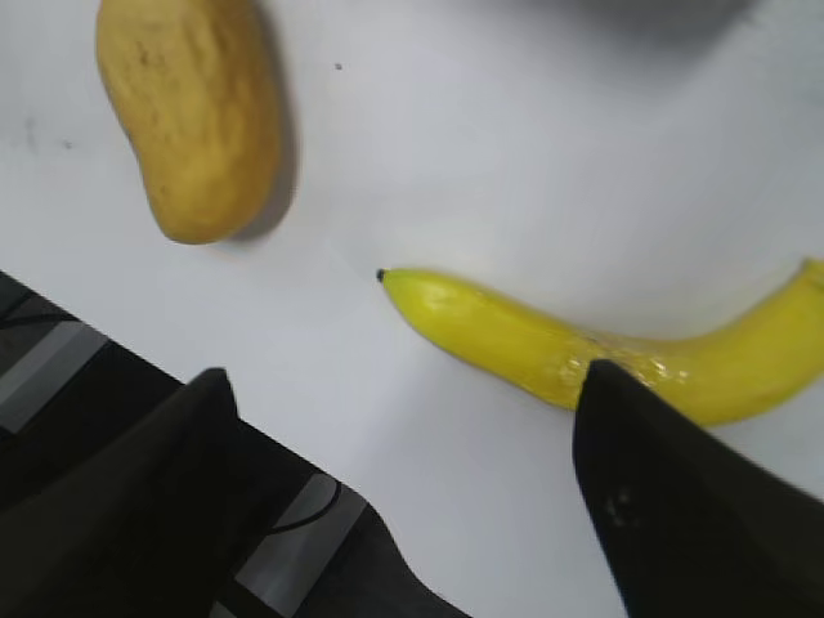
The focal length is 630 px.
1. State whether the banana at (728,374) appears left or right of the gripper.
right
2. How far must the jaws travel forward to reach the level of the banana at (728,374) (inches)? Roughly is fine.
4in
